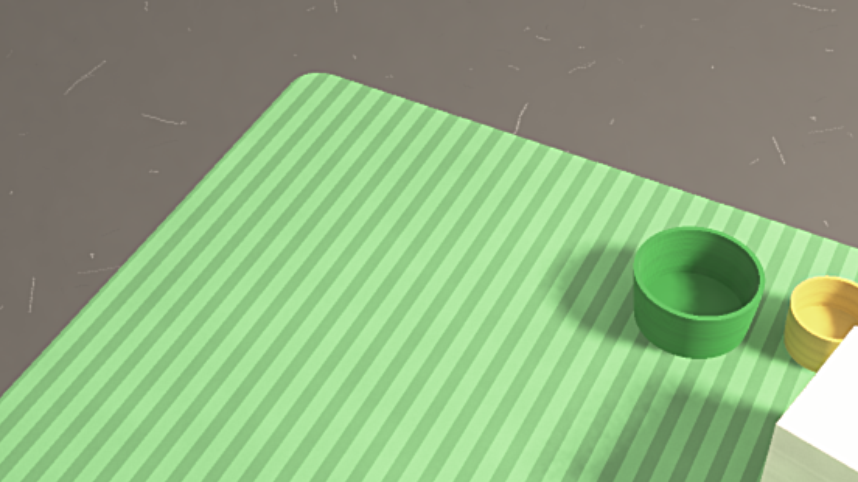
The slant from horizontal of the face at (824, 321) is 0°.
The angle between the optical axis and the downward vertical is 45°.
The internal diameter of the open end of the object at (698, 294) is 43 millimetres.
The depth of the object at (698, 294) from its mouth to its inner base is 21 millimetres.
